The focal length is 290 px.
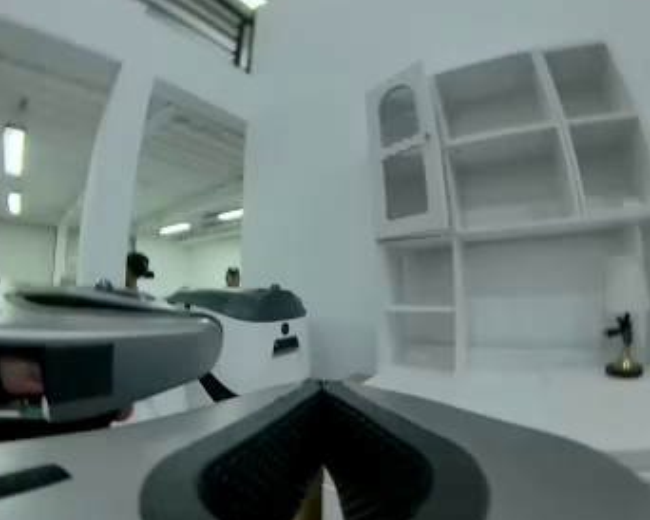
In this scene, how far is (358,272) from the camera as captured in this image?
54.71 inches

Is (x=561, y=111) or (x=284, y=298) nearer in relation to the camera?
(x=561, y=111)

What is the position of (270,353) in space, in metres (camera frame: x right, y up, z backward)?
(-0.214, -0.375, -1.101)

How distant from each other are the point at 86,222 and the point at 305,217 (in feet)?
3.84

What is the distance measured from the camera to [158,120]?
6.674 ft

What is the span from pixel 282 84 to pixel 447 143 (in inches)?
57.34

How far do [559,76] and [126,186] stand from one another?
2.06 m

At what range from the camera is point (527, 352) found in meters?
0.94

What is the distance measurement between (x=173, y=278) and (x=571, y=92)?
23.804 feet

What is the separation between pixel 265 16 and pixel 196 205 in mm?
3400

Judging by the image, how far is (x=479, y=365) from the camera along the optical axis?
1.04 metres

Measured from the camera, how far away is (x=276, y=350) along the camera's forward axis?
1.12 meters

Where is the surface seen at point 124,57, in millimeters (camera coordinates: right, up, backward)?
(-1169, 1171, -1239)

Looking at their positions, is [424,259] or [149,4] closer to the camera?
[424,259]

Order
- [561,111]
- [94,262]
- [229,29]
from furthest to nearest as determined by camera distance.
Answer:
1. [229,29]
2. [94,262]
3. [561,111]

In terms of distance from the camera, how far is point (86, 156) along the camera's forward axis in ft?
8.48

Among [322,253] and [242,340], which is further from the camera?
[322,253]

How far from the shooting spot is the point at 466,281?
1.10 meters

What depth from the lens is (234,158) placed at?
3.16 m

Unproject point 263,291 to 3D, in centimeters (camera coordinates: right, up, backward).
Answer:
(-25.1, -12.9, -114.8)

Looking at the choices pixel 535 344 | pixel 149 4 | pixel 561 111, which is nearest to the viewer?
pixel 561 111

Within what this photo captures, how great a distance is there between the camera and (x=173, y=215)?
16.983 feet

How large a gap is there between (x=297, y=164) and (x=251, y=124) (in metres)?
0.69
